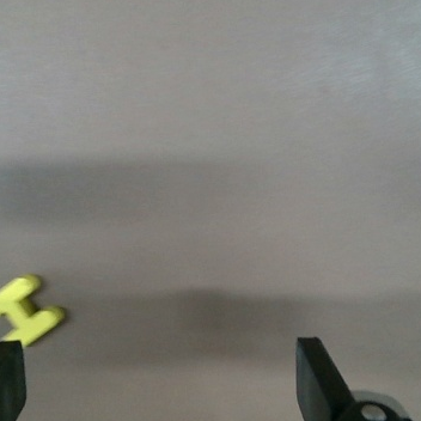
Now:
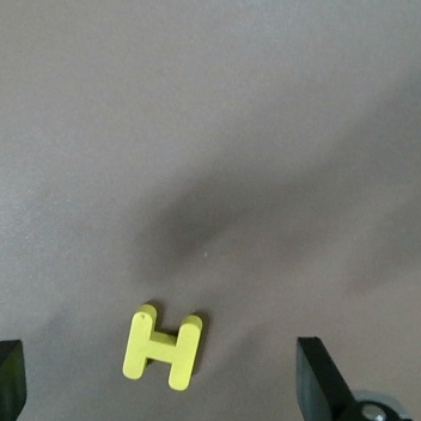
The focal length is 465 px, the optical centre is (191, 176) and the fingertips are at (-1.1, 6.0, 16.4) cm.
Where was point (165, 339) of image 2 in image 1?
[27, 308]
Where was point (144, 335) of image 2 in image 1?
[13, 296]
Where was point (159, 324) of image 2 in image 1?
[33, 295]
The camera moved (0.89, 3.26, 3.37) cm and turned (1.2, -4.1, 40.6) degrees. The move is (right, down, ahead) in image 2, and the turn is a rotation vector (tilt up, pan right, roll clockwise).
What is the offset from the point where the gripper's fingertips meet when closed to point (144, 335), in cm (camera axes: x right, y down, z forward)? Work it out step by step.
In image 1: (13, 296)
Lens distortion: small
Corrected for the turn = (13, 296) rotated by (-1.2, 4.1, -40.6) degrees = (168, 379)
Disparity in y = 379 - 335 = 44 px
Pixels from centre = 379 - 176 = 203 px
Depth = (focal length * move down - pixels from centre * move ahead) / disparity = (465 * 3.26 - 203 * 3.37) / 44 = (1515.9 - 684.11) / 44 = 831.79 / 44 = 18.9 cm
Right of the camera = (x - centre x) * depth / focal length = (144 - 191) * 18.9 / 465 = -1.9 cm
Down from the camera = (y - centre y) * depth / focal length = (335 - 176) * 18.9 / 465 = 6.5 cm
From the fingertips = (right, down, depth) - fingertips = (-1.9, 6.5, 18.9) - (-1.1, 6.0, 16.4) = (-0.8, 0.5, 2.5) cm
Between the fingers? no
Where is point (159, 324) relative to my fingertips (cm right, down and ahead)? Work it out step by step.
In image 1: (33, 295)
Lens distortion: small
Corrected for the turn = (33, 295) rotated by (-1.2, 4.1, -40.6) degrees = (183, 366)
Disparity in y = 366 - 324 = 42 px
Pixels from centre = 366 - 176 = 190 px
Depth = (focal length * move down - pixels from centre * move ahead) / disparity = (465 * 3.26 - 190 * 3.37) / 42 = (1515.9 - 640.3) / 42 = 875.6 / 42 = 20.8 cm
Right of the camera = (x - centre x) * depth / focal length = (159 - 191) * 20.8 / 465 = -1.4 cm
Down from the camera = (y - centre y) * depth / focal length = (324 - 176) * 20.8 / 465 = 6.6 cm
From the fingertips = (right, down, depth) - fingertips = (-1.4, 6.6, 20.8) - (-1.1, 6.0, 16.4) = (-0.3, 0.6, 4.4) cm
Between the fingers? no
